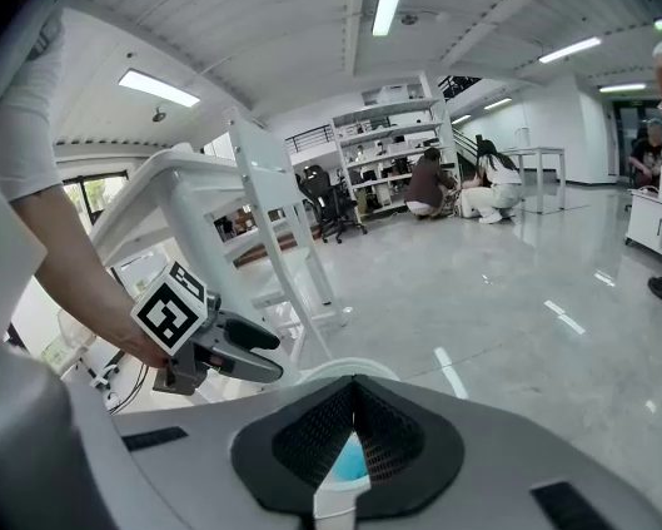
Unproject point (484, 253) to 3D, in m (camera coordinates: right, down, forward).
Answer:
(1.080, -0.102, 1.080)

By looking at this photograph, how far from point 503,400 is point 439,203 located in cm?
222.1

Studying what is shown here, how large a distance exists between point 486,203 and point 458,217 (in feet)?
1.771

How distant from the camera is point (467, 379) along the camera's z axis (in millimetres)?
443

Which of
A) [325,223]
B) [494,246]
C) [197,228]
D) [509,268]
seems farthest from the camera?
[325,223]

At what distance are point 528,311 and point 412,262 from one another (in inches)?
33.88

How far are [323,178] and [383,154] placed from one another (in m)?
1.122

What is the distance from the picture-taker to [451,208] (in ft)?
6.907

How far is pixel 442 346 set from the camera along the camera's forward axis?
0.601 metres

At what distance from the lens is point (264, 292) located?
500 mm

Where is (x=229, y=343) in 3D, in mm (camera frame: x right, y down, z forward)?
(-131, 97, 216)

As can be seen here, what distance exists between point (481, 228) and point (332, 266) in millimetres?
1527

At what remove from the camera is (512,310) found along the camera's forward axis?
58.6cm

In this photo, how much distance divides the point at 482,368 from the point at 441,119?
4.192 m

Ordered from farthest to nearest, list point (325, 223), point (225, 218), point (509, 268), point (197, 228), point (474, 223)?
point (225, 218)
point (325, 223)
point (474, 223)
point (509, 268)
point (197, 228)

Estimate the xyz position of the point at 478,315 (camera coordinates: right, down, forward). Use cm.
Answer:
(63.8, 21.0, 65.2)

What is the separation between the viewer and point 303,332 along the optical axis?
2.893ft

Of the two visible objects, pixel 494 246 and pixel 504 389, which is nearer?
pixel 504 389

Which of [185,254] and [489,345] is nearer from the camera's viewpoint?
[185,254]

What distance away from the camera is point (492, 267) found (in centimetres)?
90.5

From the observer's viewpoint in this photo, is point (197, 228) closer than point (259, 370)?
No

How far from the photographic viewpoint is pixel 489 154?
1.358 meters

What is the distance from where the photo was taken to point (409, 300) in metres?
0.939
